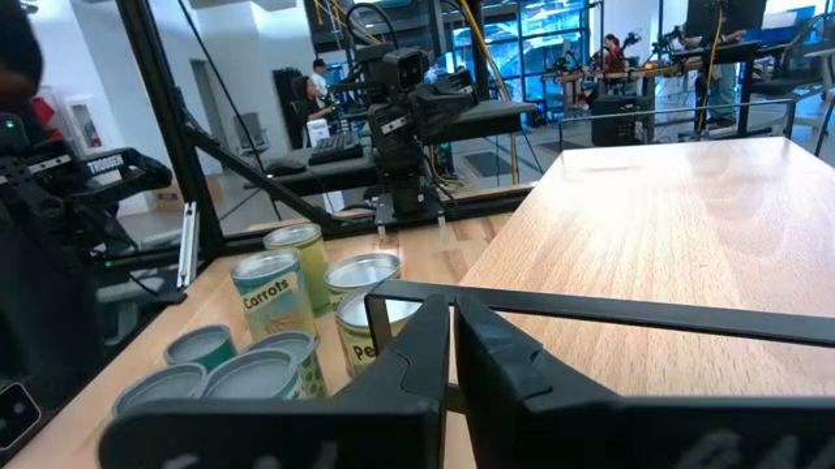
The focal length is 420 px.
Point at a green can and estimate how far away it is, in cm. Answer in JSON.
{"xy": [367, 269], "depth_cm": 37.7}
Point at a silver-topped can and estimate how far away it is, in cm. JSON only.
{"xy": [352, 318], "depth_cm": 30.3}
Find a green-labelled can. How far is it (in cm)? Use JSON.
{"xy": [204, 347], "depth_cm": 43.0}
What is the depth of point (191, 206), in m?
0.730
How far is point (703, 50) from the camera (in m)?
4.353
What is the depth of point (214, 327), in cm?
45.3
